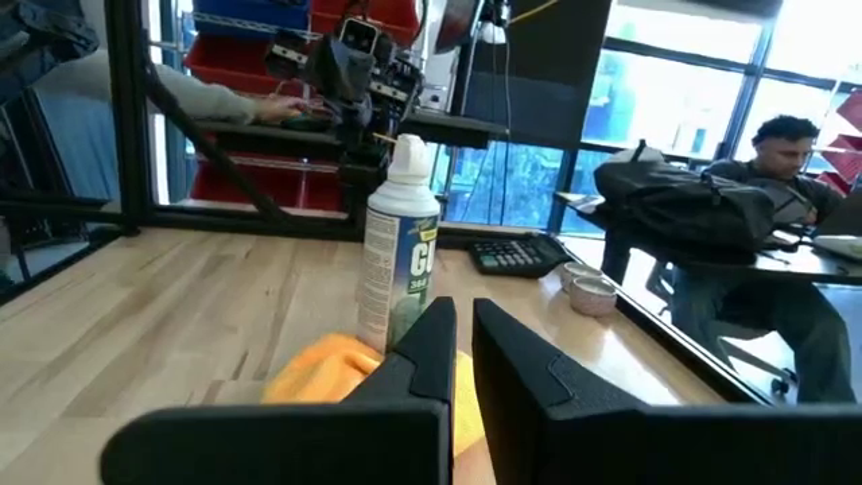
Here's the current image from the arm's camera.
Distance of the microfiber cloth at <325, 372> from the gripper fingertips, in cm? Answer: 26.5
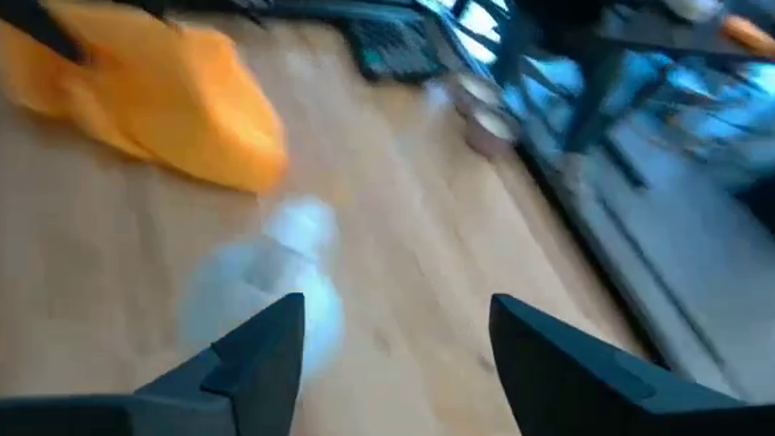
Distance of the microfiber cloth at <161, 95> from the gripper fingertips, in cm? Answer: 33.6
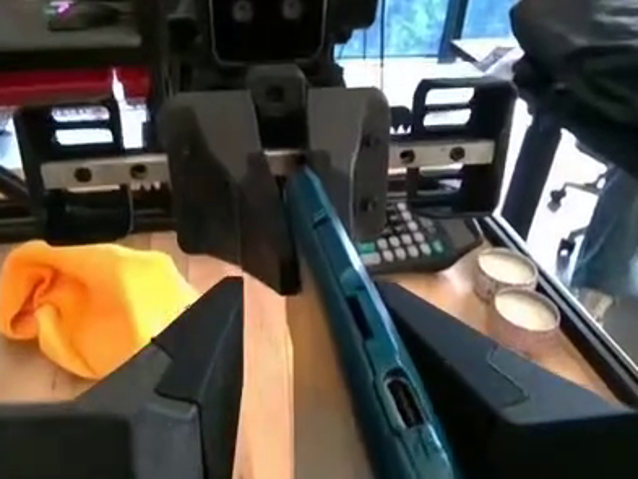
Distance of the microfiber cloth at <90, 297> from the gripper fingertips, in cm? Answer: 40.2
